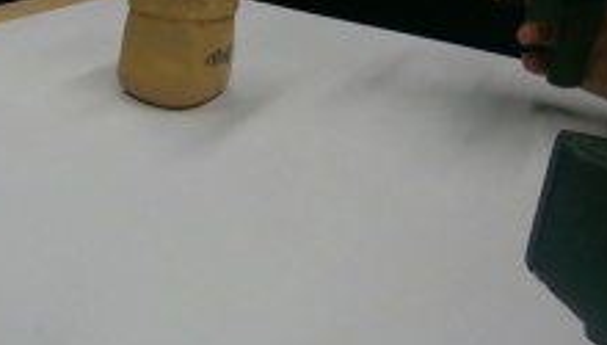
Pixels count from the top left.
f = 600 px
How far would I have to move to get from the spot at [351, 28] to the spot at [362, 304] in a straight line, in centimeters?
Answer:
44.2
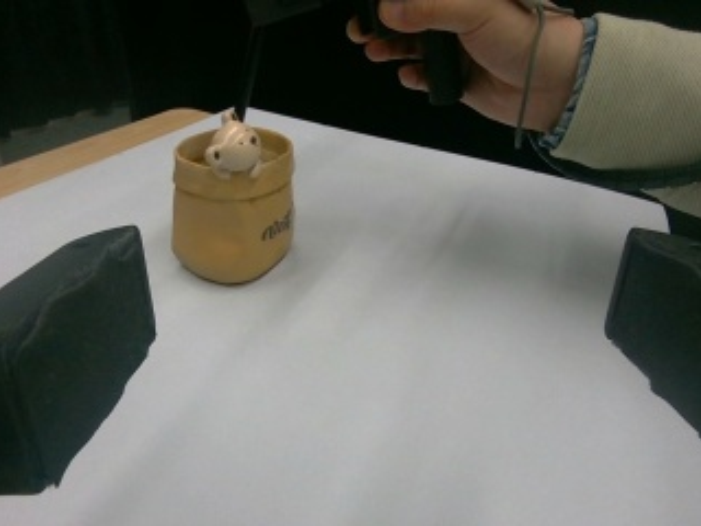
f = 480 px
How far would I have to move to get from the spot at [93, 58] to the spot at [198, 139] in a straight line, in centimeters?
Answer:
243.8
